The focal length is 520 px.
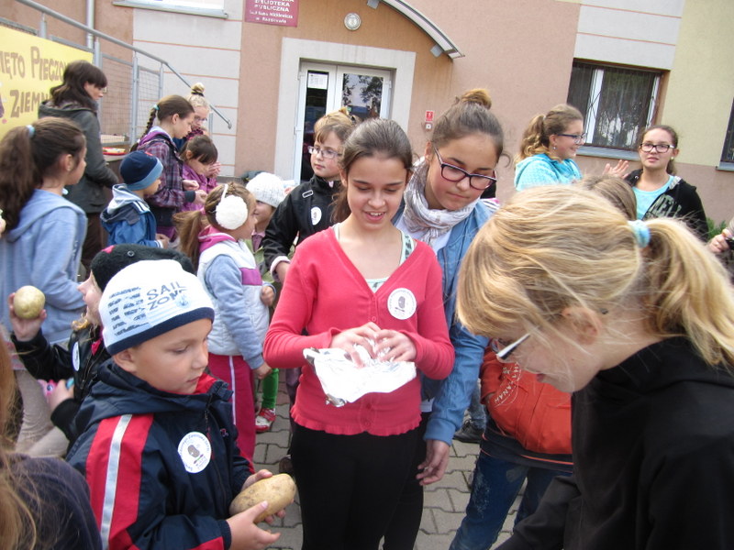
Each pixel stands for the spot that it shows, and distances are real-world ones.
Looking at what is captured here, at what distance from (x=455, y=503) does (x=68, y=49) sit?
471 cm

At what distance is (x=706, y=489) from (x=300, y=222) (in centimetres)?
221

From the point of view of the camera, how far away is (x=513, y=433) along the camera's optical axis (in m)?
1.87

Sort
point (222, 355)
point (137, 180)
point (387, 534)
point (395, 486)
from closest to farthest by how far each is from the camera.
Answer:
point (395, 486) → point (387, 534) → point (222, 355) → point (137, 180)

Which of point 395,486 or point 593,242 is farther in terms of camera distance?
point 395,486

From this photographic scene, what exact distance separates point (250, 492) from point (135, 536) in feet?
1.17

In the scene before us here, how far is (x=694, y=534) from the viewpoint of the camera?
0.87 m

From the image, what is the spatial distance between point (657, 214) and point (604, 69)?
20.5ft

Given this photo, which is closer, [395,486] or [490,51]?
[395,486]

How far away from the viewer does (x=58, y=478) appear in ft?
2.88

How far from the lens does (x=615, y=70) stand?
30.5ft

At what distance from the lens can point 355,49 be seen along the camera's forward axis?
855 centimetres

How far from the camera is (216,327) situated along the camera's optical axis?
2.65 metres

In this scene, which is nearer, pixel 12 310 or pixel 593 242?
pixel 593 242

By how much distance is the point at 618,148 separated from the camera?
9.55 meters

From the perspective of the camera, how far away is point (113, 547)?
4.04 ft

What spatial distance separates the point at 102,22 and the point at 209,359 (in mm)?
7795

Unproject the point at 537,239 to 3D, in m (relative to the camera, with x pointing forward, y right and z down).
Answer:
(1.07, 0.35, -0.07)

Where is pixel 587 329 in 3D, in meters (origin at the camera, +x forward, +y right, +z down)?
(1.06, 0.45, 0.11)

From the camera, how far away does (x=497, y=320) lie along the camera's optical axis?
1.12 meters

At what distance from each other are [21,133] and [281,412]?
243 centimetres

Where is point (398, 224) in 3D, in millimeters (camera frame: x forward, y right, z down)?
(2057, 125, -201)

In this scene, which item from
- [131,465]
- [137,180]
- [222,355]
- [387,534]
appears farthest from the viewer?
[137,180]
